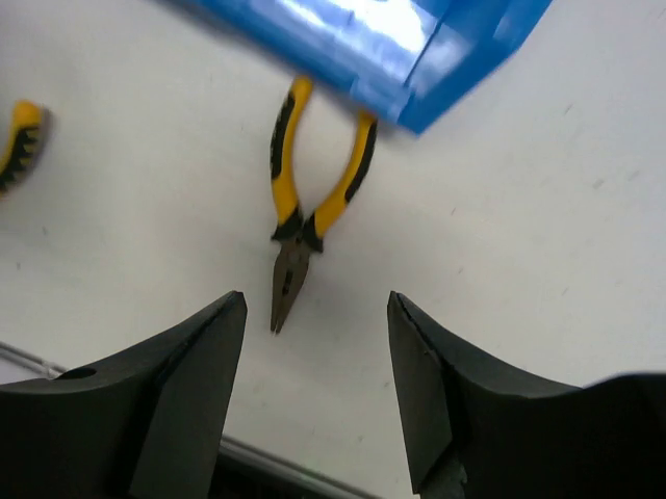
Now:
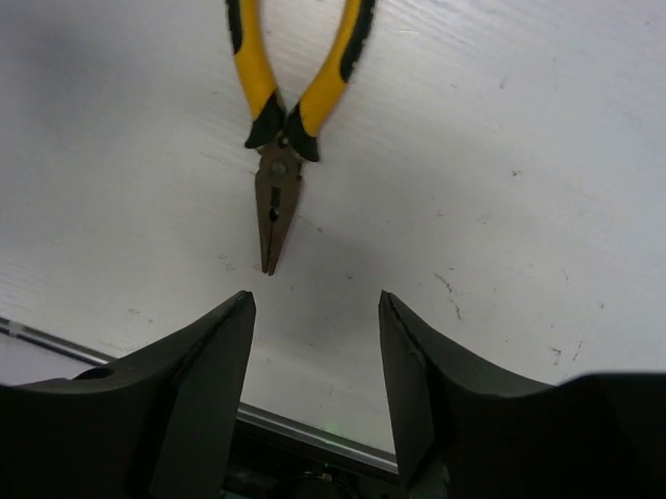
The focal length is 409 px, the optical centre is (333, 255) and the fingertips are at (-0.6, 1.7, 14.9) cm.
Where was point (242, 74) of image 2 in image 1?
[277, 194]
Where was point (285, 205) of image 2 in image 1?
[295, 283]
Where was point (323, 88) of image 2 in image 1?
[332, 206]
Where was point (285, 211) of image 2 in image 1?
[294, 288]
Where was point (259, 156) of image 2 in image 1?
[280, 246]
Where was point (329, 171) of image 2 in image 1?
[328, 259]
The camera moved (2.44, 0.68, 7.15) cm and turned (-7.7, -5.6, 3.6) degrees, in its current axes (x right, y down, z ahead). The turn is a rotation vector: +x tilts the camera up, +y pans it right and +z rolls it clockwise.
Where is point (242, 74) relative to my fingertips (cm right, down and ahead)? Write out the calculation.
Same point in image 1: (277, 194)
Lens distortion: small
Without the rotation = (277, 194) rotated by (7.7, 5.6, -3.6) degrees = (311, 140)
Shift in x = 311 - 242 = 69 px
Pixels from centre = 311 - 333 = -22 px
Depth = (focal length * move right - pixels from centre * move ahead) / shift = (409 * 2.44 - (-22) * 7.15) / 69 = (997.96 - (-157.3)) / 69 = 1155.26 / 69 = 16.7 cm
Right of the camera = (x - centre x) * depth / focal length = (242 - 333) * 16.7 / 409 = -3.7 cm
Down from the camera = (y - centre y) * depth / focal length = (74 - 255) * 16.7 / 409 = -7.4 cm
Offset = (right, down, depth) - fingertips = (-3.7, -7.4, 16.7) - (-0.6, 1.7, 14.9) = (-3.1, -9.1, 1.8) cm
Between the fingers? no
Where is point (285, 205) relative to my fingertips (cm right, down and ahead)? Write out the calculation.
Same point in image 1: (295, 283)
Lens distortion: small
Without the rotation = (295, 283) rotated by (7.7, 5.6, -3.6) degrees = (335, 229)
Shift in x = 335 - 285 = 50 px
Pixels from centre = 335 - 333 = 2 px
Depth = (focal length * move right - pixels from centre * move ahead) / shift = (409 * 2.44 - 2 * 7.15) / 50 = (997.96 - 14.3) / 50 = 983.66 / 50 = 19.7 cm
Right of the camera = (x - centre x) * depth / focal length = (285 - 333) * 19.7 / 409 = -2.3 cm
Down from the camera = (y - centre y) * depth / focal length = (205 - 255) * 19.7 / 409 = -2.4 cm
Offset = (right, down, depth) - fingertips = (-2.3, -2.4, 19.7) - (-0.6, 1.7, 14.9) = (-1.7, -4.1, 4.8) cm
Between the fingers? no
